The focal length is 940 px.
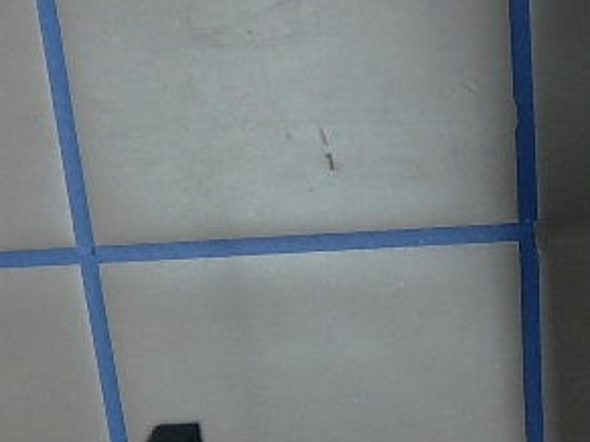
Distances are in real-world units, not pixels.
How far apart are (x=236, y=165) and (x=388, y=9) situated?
11.5 cm

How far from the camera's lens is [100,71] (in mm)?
495

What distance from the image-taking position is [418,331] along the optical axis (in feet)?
1.686

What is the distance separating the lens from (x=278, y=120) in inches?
19.21

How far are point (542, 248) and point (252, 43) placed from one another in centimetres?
18.5

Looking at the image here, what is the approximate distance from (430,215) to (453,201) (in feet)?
0.047

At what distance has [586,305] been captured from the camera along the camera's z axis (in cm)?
49.3

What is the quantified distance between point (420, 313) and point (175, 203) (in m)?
0.145

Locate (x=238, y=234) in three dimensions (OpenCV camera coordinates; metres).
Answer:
(-0.030, 0.007, 0.513)

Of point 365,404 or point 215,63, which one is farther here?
point 365,404

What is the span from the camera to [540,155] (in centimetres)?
47.1

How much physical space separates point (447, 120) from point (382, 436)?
187mm

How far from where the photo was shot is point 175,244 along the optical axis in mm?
521

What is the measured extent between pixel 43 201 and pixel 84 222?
24 millimetres

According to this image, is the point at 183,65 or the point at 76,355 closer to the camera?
the point at 183,65

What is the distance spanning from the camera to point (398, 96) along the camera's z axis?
0.473m

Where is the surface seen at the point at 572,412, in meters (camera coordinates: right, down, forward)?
(0.153, 0.106, 0.514)

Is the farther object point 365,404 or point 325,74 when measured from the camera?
point 365,404

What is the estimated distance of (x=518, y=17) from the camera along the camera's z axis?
45.0cm

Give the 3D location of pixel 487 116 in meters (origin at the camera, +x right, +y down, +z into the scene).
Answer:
(0.098, -0.053, 0.468)

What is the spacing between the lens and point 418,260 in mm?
501
